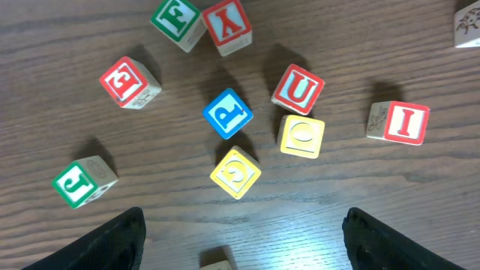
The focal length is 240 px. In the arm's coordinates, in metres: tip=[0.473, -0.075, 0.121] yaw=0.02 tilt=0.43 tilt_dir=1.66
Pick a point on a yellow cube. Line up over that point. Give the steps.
Yellow cube: at (235, 173)
Where the gripper would land: (244, 174)
Offset right in the image ~ -0.007 m
Offset up in the image ~ 0.001 m
Image right, in the arm's axes = (cos(yaw), sin(yaw)) = (cos(0.02), sin(0.02)) = (1.000, 0.020)
Image up, in the arm's axes = (-sin(yaw), cos(yaw)) = (-0.020, 1.000)
Move = offset right * image right + offset up * image up = -0.007 * (1.000, 0.020) + 0.001 * (-0.020, 1.000) = (-0.007, 0.001) m
Goal = tip + move = (0.473, -0.075) + (-0.007, 0.001) = (0.466, -0.074) m
Length of the move = sqrt((-0.007)**2 + 0.001**2) = 0.007 m
Already lined up (within 0.02 m)? 0.007 < 0.02, so yes
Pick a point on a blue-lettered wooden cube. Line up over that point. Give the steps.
Blue-lettered wooden cube: at (227, 113)
Where the gripper would land: (244, 174)
Offset right in the image ~ -0.013 m
Offset up in the image ~ 0.047 m
Image right, in the arm's axes = (cos(yaw), sin(yaw)) = (cos(0.02), sin(0.02)) = (1.000, 0.020)
Image up, in the arm's axes = (-sin(yaw), cos(yaw)) = (-0.020, 1.000)
Move = offset right * image right + offset up * image up = -0.013 * (1.000, 0.020) + 0.047 * (-0.020, 1.000) = (-0.014, 0.047) m
Goal = tip + move = (0.473, -0.075) + (-0.014, 0.047) = (0.459, -0.028) m
Length of the move = sqrt((-0.014)**2 + 0.047**2) = 0.049 m
Already lined up (within 0.02 m)? 0.049 >= 0.02, so no
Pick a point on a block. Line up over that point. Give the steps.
Block: at (87, 178)
Where the gripper would land: (244, 174)
Offset right in the image ~ -0.128 m
Offset up in the image ~ -0.006 m
Image right, in the arm's axes = (cos(yaw), sin(yaw)) = (cos(0.02), sin(0.02)) = (1.000, 0.020)
Image up, in the arm's axes = (-sin(yaw), cos(yaw)) = (-0.020, 1.000)
Move = offset right * image right + offset up * image up = -0.128 * (1.000, 0.020) + (-0.006) * (-0.020, 1.000) = (-0.128, -0.009) m
Goal = tip + move = (0.473, -0.075) + (-0.128, -0.009) = (0.345, -0.084) m
Length of the move = sqrt((-0.128)**2 + (-0.009)**2) = 0.128 m
Already lined up (within 0.02 m)? 0.128 >= 0.02, so no
